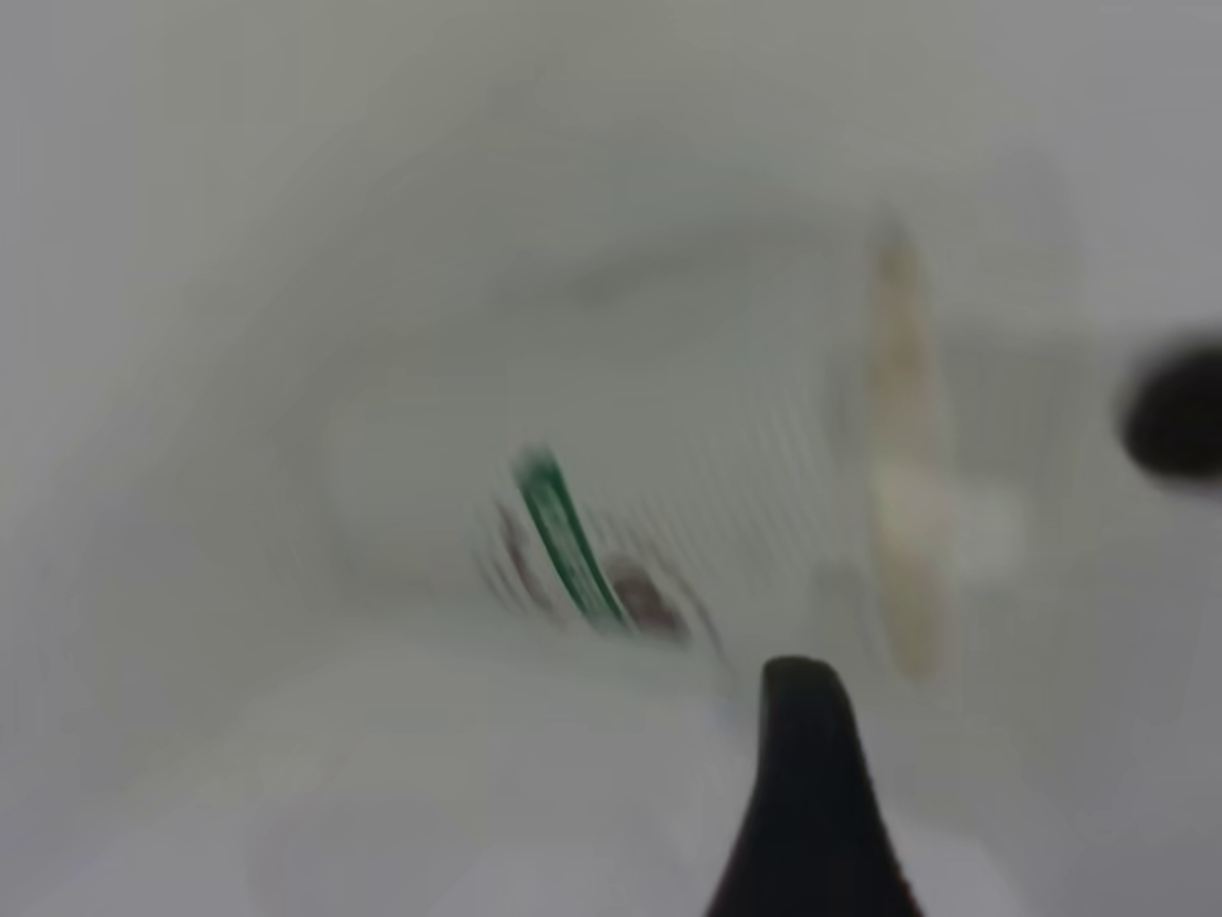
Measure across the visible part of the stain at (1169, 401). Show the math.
True size ≈ 3.0 cm
Edge pixels: (1169, 346), (1169, 482)
Size in pixels = 482 - 346 = 136 px
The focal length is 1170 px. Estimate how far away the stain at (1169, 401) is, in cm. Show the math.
Distance = focal length × true size / size in pixels = 1170 × 3.0 / 136 = 25.8 cm
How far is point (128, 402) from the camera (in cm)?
34.7
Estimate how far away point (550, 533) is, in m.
0.31
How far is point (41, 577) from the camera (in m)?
0.36
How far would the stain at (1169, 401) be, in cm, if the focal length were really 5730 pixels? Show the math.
Distance = focal length × true size / size in pixels = 5730 × 3.0 / 136 = 126.4 cm
